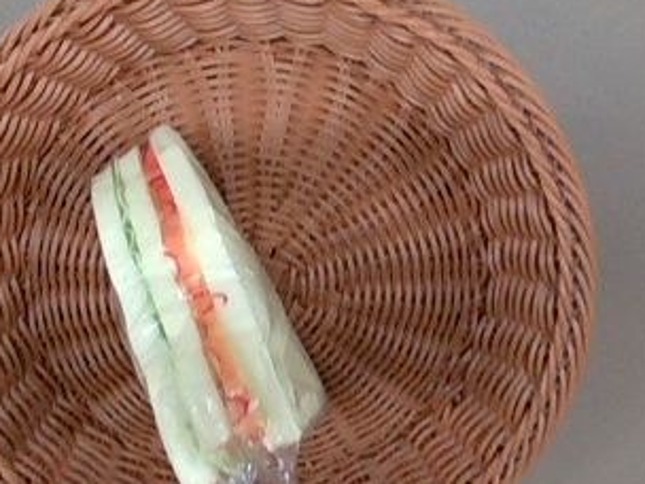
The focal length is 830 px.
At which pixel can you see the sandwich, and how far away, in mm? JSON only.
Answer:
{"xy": [202, 306], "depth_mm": 308}

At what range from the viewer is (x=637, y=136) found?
0.392 m

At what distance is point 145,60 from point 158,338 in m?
0.128

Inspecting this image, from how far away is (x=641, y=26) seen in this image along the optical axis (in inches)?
14.94

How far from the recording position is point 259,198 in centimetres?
36.7

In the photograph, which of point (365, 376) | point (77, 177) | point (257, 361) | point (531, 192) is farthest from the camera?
point (365, 376)

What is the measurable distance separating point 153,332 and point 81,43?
12.0 centimetres

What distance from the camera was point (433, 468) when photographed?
392 millimetres

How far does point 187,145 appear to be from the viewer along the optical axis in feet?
1.198

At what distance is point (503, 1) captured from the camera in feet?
1.227

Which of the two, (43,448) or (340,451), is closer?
(43,448)

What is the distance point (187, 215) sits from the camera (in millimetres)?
325

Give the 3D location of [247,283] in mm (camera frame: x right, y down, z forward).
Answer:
(-29, 16, 313)

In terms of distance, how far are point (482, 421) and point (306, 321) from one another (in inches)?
3.72

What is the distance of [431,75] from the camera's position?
1.126 feet

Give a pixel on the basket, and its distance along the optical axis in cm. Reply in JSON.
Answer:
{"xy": [455, 253], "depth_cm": 38.6}

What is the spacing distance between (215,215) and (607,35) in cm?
19.7

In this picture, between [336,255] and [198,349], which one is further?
[336,255]

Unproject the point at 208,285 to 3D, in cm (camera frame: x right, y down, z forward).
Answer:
(-4.3, 1.7, 31.1)
